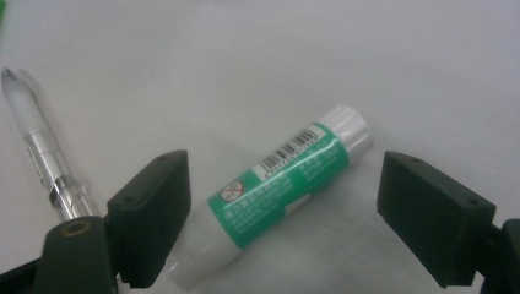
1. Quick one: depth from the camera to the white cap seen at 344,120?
0.11 m
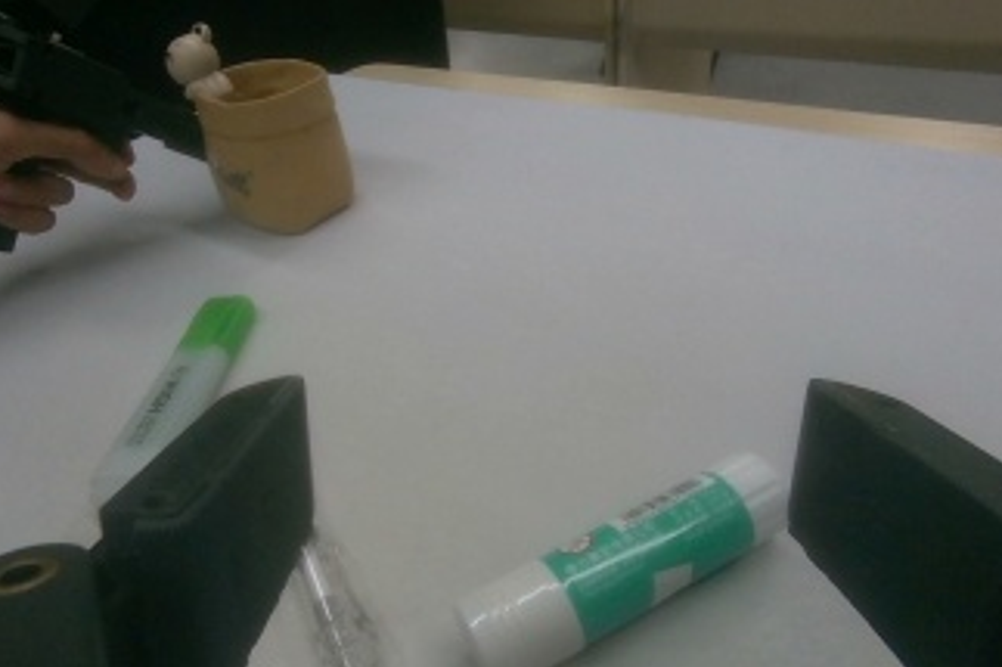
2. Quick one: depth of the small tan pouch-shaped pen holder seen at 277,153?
0.36 m
